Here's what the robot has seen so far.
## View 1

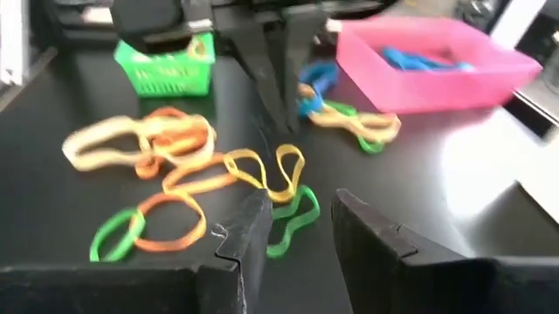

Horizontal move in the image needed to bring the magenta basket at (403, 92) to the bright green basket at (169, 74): left.
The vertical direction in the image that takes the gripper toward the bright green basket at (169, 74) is up.
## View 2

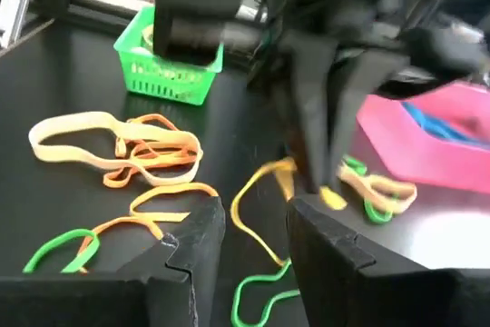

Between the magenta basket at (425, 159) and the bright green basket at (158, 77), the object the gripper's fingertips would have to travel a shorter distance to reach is the bright green basket.
